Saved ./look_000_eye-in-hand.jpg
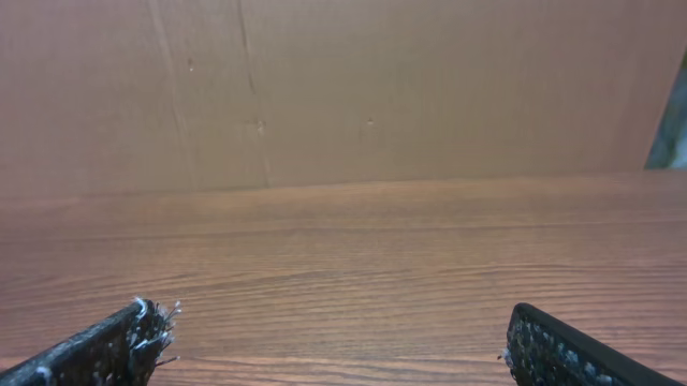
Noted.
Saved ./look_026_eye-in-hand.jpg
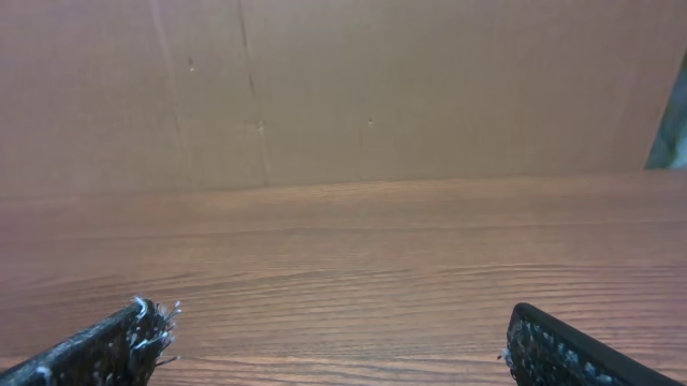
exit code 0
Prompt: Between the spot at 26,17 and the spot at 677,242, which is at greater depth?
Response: the spot at 26,17

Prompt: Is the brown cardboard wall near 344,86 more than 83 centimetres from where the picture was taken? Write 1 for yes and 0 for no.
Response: 0

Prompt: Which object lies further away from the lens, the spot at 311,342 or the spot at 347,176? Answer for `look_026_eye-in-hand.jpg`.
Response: the spot at 347,176

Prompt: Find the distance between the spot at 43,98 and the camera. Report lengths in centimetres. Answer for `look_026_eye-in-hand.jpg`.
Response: 61.5 centimetres

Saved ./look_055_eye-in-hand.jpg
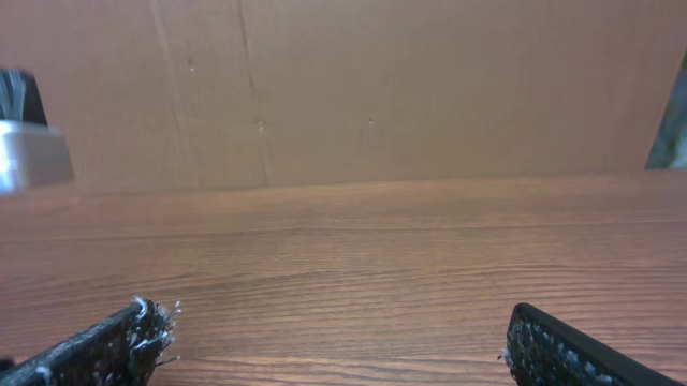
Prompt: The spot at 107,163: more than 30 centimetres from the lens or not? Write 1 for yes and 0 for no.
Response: 1

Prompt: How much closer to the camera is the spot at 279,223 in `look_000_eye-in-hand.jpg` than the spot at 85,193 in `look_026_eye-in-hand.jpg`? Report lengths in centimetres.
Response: 16.5 centimetres

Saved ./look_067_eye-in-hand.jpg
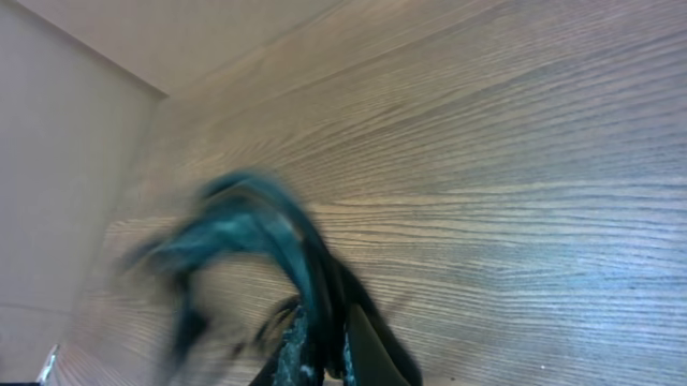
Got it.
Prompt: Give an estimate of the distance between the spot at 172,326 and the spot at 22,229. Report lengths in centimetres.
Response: 52.6 centimetres

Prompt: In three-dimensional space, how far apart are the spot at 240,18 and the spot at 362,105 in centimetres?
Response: 38.8 centimetres

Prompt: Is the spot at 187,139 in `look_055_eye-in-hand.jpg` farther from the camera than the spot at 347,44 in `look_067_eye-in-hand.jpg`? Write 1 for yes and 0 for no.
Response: 1

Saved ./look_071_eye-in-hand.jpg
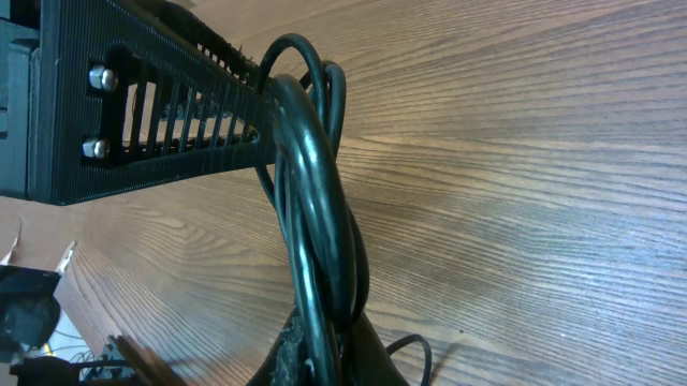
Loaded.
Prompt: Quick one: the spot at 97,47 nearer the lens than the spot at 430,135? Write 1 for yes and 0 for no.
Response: 1

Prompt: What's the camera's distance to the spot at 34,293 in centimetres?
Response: 281.6 centimetres

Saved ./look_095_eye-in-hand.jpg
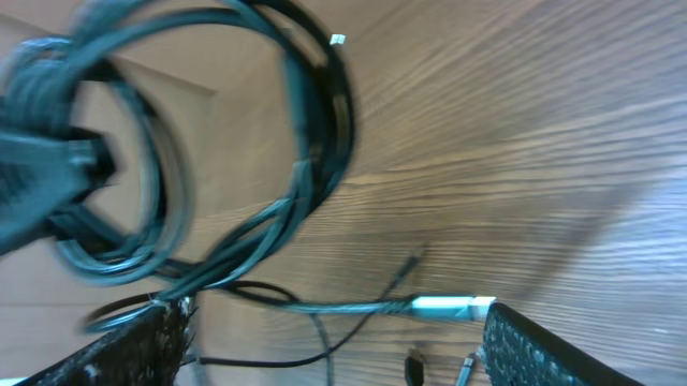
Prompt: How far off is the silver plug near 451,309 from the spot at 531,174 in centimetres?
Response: 13.5 centimetres

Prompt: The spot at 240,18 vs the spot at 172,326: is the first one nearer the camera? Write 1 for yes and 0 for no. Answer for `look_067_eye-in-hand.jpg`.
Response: 0

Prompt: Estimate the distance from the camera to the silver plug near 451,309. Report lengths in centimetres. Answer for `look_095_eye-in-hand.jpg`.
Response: 30.9 centimetres

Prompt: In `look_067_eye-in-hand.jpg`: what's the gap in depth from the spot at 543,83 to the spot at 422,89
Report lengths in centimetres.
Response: 9.0 centimetres

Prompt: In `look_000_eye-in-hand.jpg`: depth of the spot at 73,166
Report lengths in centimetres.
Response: 66.7 centimetres

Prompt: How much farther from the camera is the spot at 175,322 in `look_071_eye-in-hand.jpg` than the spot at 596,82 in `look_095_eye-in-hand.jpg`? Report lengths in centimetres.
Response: 24.4 centimetres

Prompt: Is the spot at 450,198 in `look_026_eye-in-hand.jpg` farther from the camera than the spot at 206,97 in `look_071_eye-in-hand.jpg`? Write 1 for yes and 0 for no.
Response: 1

